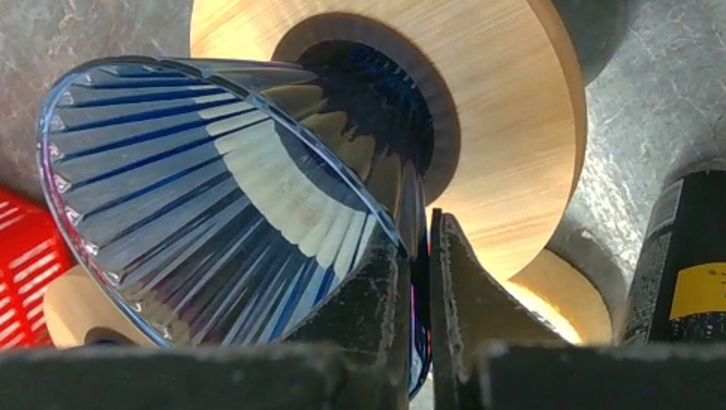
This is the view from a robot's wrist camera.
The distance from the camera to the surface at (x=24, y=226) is 0.592 m.
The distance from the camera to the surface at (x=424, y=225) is 0.133 m.
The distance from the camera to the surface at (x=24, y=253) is 0.582 m.
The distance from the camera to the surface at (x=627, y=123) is 0.281 m.
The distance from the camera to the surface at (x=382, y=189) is 0.122 m.
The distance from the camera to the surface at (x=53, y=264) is 0.613 m.
